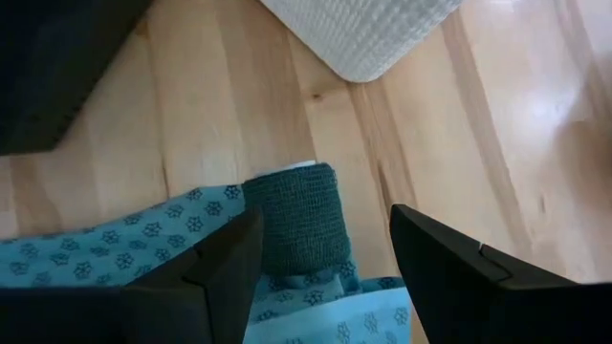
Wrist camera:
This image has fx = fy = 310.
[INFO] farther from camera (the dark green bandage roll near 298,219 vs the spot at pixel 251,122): the spot at pixel 251,122
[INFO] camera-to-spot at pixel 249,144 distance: 195 mm
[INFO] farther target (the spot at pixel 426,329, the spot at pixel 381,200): the spot at pixel 381,200
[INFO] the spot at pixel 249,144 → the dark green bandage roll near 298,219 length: 66 mm
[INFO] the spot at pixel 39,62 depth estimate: 138 mm
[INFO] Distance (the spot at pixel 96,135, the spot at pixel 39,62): 55 mm
